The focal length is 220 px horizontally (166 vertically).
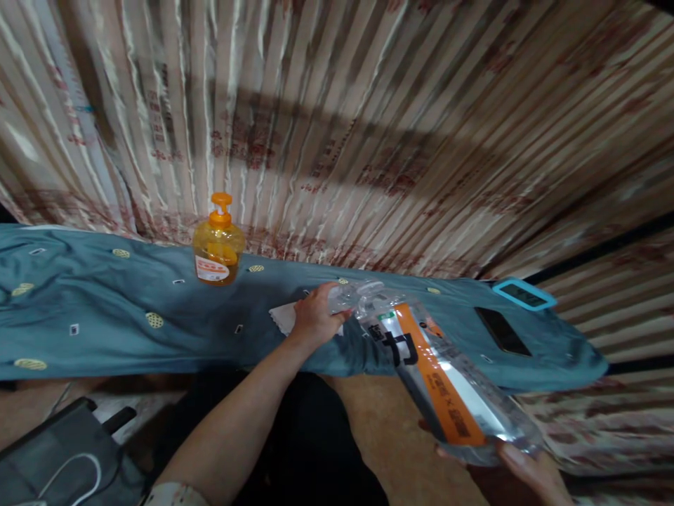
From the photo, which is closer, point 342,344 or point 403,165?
point 342,344

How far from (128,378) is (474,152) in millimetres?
1545

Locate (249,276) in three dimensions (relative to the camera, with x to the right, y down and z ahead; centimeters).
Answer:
(-21.8, 7.8, 52.6)

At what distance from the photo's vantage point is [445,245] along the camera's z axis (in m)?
1.349

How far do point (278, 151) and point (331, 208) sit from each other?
1.280 feet

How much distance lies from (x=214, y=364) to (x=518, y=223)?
1.461 metres

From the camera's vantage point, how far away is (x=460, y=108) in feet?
2.692

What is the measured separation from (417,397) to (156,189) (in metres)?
1.116

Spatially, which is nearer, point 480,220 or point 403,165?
point 403,165

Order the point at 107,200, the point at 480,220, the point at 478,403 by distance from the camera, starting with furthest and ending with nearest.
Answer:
the point at 480,220 > the point at 107,200 > the point at 478,403

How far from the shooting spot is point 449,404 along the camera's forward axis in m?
0.233

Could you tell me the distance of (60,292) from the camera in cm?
31.1

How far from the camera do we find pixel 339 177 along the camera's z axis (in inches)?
36.75

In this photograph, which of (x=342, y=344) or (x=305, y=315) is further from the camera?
(x=342, y=344)

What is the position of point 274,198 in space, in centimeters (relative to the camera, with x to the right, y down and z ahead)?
(-27.2, -30.8, 93.8)

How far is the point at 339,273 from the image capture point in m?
0.659

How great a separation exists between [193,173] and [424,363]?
101.2cm

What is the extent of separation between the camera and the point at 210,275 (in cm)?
42.9

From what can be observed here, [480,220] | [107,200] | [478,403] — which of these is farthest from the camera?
[480,220]

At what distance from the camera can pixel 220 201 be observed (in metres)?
0.298

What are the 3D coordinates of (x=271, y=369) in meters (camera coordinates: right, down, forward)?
(-0.077, 0.184, 0.251)

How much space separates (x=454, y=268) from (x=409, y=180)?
75.4 cm

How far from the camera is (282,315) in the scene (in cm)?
45.5
